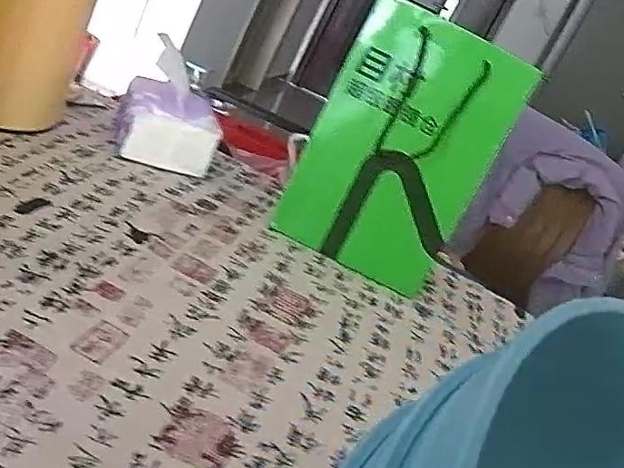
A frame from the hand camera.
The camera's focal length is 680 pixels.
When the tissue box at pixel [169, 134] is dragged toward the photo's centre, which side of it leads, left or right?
Right
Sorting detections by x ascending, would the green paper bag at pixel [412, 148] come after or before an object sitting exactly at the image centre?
After
